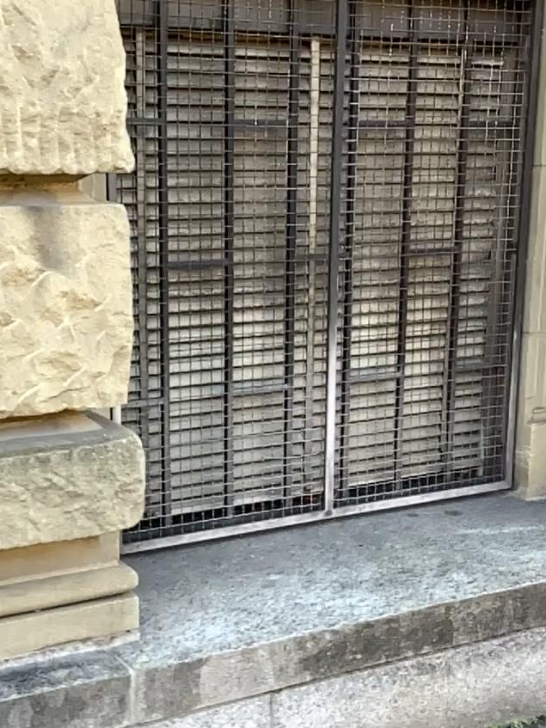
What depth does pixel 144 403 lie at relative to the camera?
147 inches

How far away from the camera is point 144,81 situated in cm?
354

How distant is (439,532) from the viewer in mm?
3962

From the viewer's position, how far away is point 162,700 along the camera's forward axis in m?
3.05

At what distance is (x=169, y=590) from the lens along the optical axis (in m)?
3.50

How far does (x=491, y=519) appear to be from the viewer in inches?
161

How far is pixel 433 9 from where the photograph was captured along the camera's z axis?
391 cm

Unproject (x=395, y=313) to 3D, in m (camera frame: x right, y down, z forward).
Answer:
(0.37, -0.15, 4.11)

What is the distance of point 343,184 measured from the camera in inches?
154

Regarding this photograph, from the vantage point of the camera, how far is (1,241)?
2843mm

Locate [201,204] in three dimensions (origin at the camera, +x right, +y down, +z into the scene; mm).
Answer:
(-191, -430, 3731)
